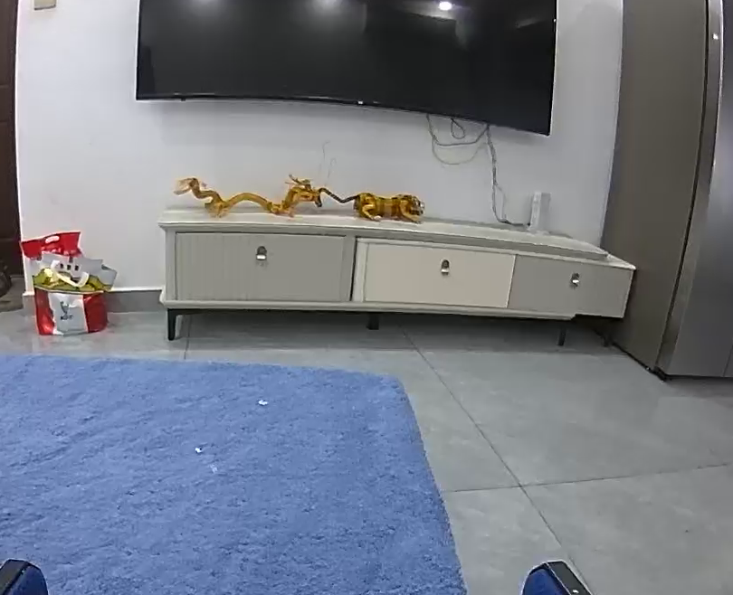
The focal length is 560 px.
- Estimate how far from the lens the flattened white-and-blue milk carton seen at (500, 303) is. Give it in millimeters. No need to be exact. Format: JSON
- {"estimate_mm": null}
- How far is the spot at pixel (172, 549) to the spot at pixel (273, 516) (millimeters)? No need to be exact. Format: JSON
- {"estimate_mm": 73}
- Find a rug and give the pixel. Format: JSON
- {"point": [183, 512]}
